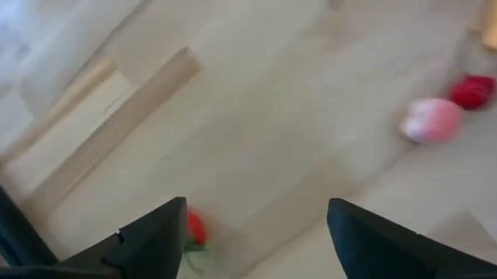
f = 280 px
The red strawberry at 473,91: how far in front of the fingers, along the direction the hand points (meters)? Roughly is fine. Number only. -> 0.08
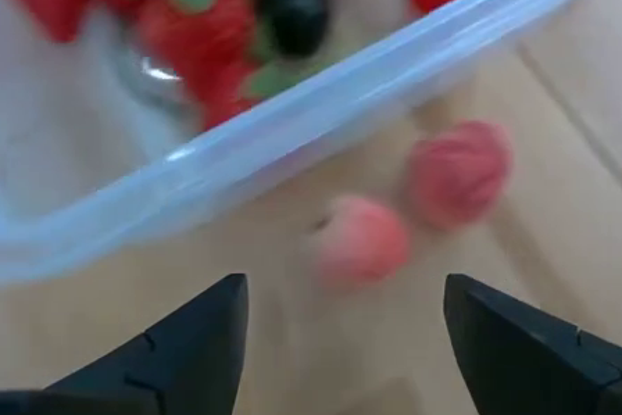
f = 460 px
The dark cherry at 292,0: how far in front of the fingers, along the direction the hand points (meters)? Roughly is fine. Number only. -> 0.05
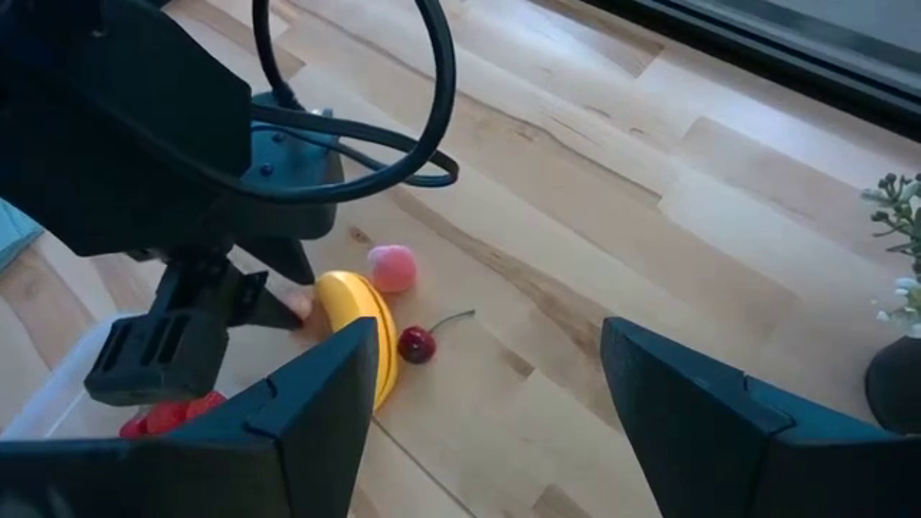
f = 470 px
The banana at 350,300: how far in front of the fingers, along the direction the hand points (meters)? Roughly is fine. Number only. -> 0.17
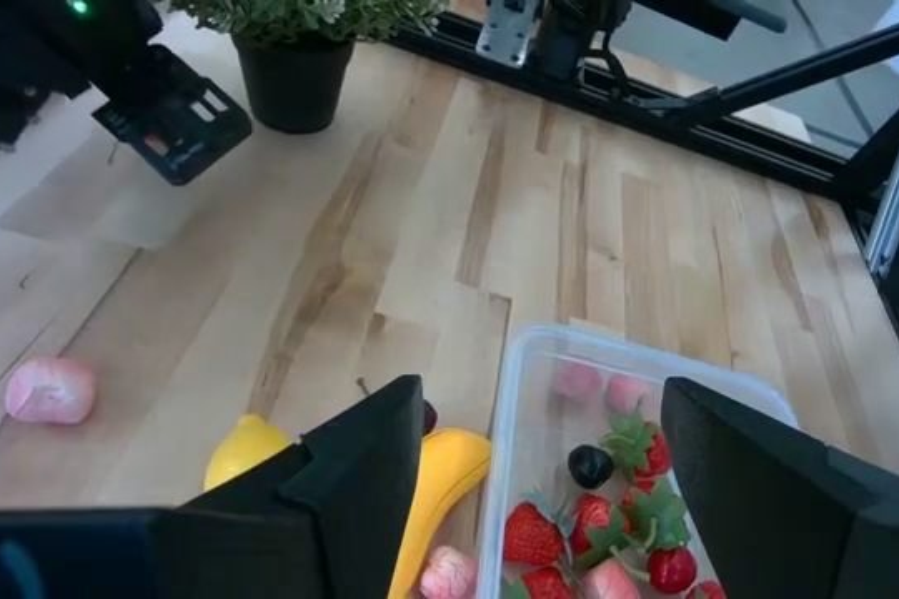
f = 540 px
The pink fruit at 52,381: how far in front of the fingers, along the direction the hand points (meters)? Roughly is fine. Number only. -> 0.11
